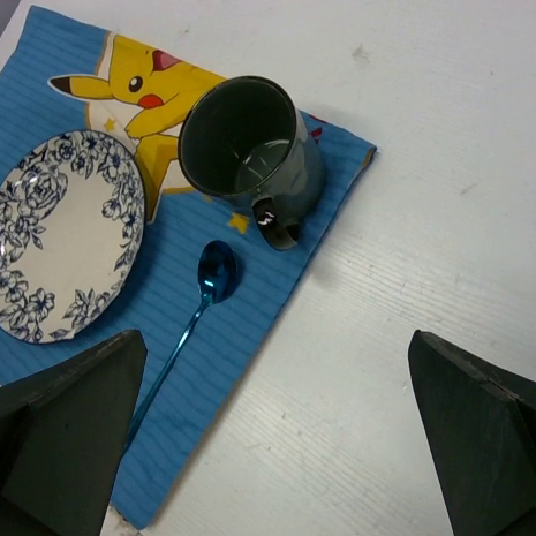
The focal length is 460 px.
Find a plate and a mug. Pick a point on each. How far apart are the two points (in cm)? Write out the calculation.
Plate: pixel (63, 225), depth: about 45.5 cm
Mug: pixel (248, 152), depth: about 38.8 cm
Difference across the image: about 19.7 cm
Depth difference = 45.5 - 38.8 = 6.7 cm
Distance = sqrt(difference across the image^2 + depth difference^2) = sqrt(19.7^2 + 6.7^2) = 20.8 cm
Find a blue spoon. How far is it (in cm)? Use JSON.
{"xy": [217, 264], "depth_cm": 35.7}
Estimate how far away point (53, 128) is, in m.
0.498
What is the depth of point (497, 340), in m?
0.298
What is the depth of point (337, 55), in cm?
38.9
